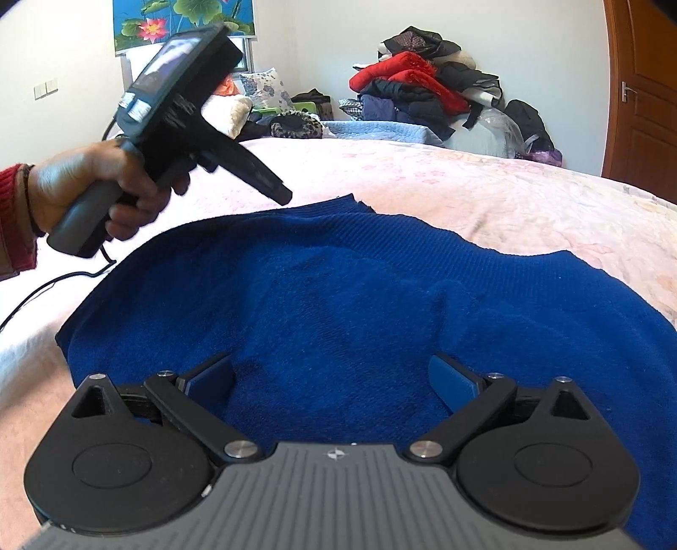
what's the real distance point 276,467 to the dark blue knit sweater at pixel 360,305
About 133mm
Point 501,336 and point 69,341: how much farther off is the second one?
About 26mm
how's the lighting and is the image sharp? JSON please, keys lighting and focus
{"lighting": "bright indoor light", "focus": "mostly sharp"}
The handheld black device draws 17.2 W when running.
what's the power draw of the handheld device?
The handheld device draws 17.2 W when running.
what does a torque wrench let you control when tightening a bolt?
the torque applied
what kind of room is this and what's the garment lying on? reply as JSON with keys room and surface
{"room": "bedroom", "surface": "bed with a pale pink patterned cover"}
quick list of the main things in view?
blue knit garment, hand with a black corded device, gripper jaws, bed, clothes pile, door, wall picture
